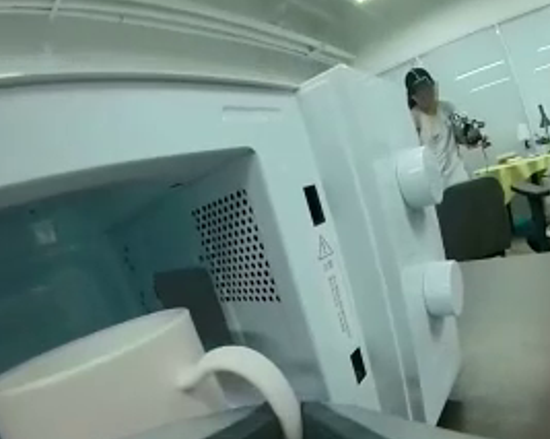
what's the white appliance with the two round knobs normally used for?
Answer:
it's used for heating up food and drinks.
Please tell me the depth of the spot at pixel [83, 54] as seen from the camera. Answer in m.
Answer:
2.190
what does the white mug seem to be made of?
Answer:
ceramic, by the look of it
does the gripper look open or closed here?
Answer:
closed, or nearly so
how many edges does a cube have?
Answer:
twelve edges
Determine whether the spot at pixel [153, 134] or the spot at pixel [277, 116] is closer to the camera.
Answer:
spot at pixel [153, 134]
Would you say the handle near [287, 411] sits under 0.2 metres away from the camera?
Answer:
yes
